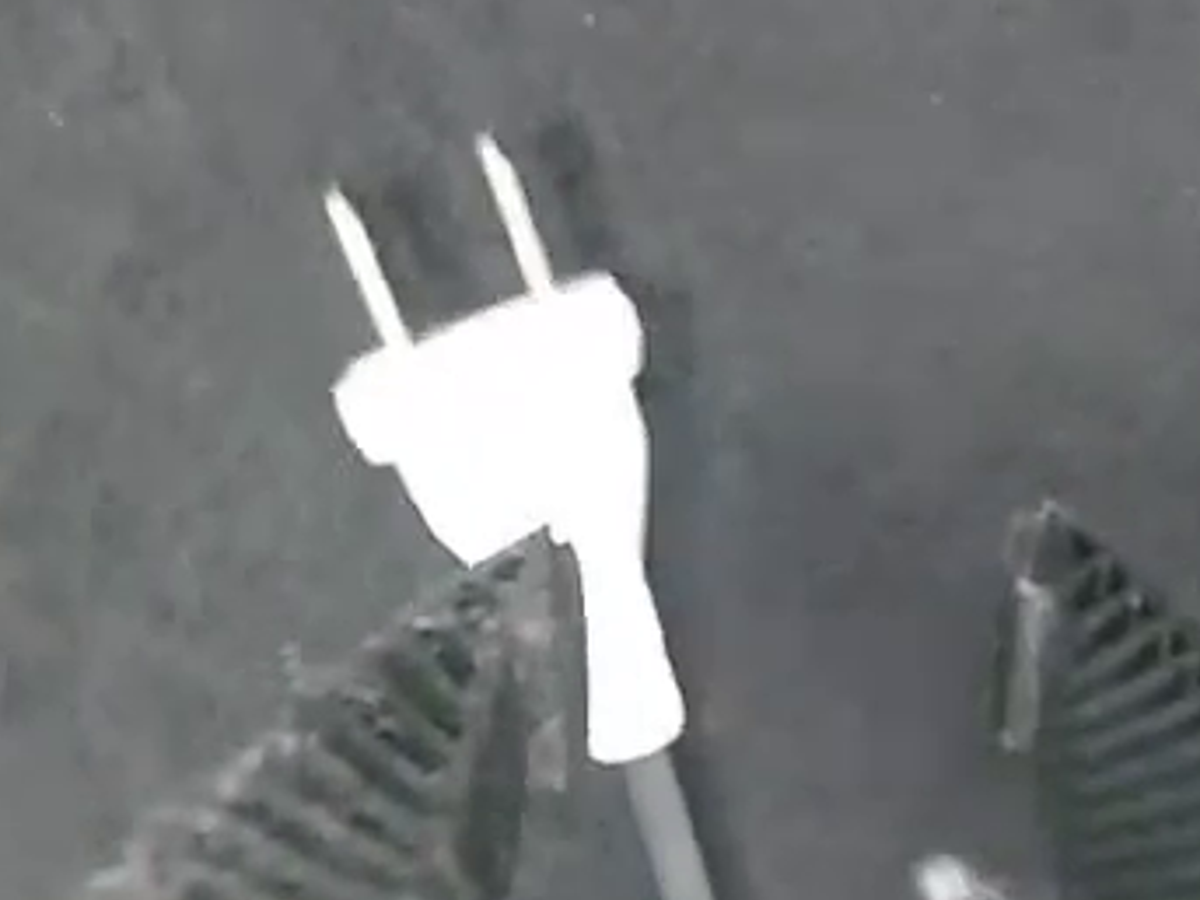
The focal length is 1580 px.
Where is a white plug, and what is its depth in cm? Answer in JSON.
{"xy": [512, 428], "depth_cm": 13.5}
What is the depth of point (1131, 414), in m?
0.145
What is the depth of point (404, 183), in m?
0.133
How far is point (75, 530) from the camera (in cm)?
14.0
